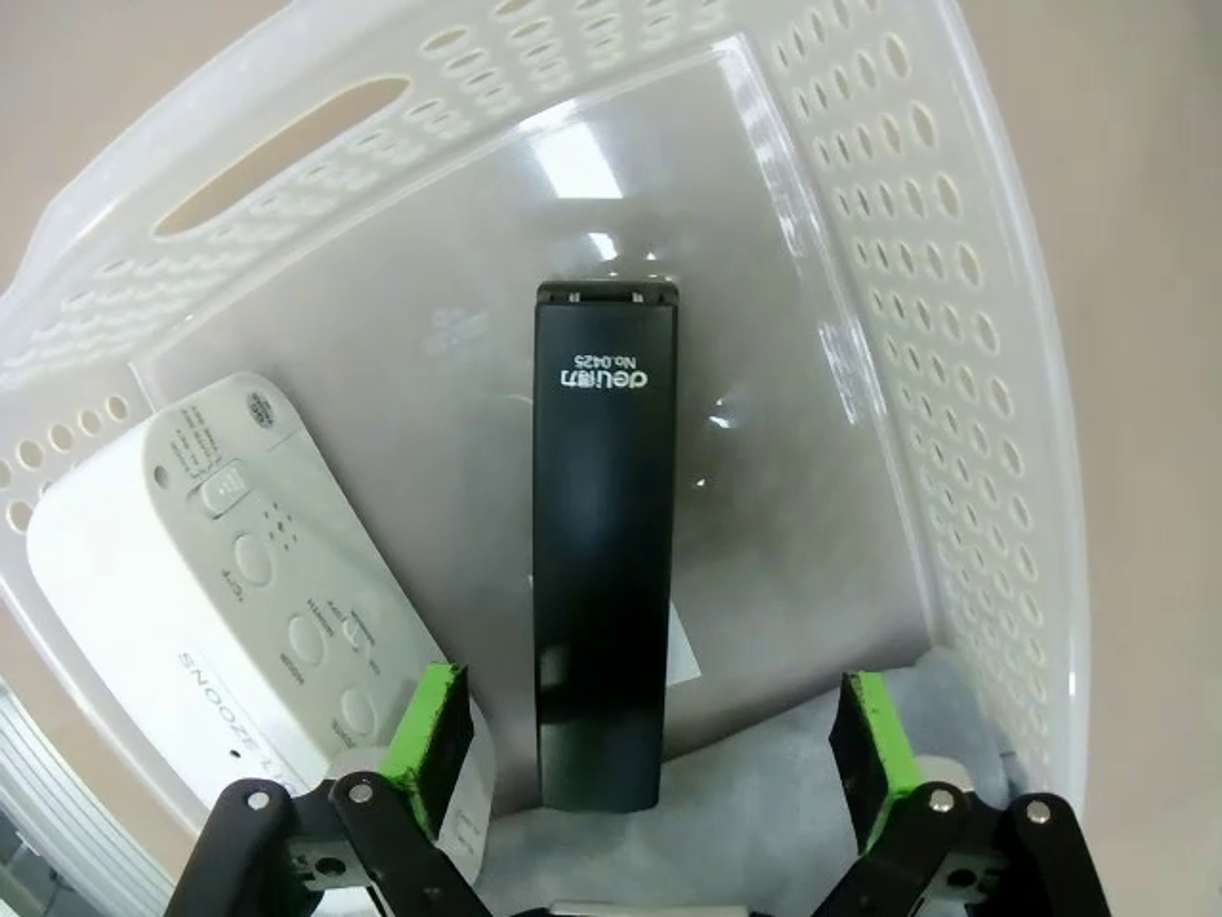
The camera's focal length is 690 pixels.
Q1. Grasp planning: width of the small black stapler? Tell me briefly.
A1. 2.9 cm, roughly.

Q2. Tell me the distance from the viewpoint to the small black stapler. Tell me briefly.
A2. The depth is 14.3 cm.

